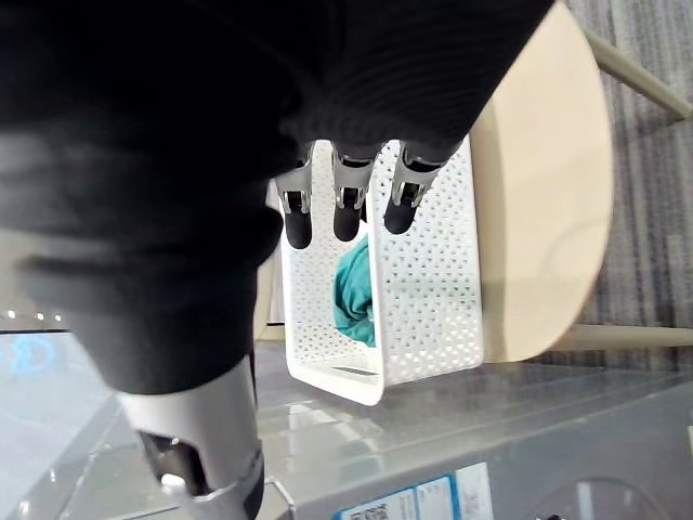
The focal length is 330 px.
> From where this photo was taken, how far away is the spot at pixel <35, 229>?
about 4.4 cm
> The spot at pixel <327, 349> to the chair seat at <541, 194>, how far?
about 32.9 cm
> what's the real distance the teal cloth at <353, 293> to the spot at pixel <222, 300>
about 35.0 cm
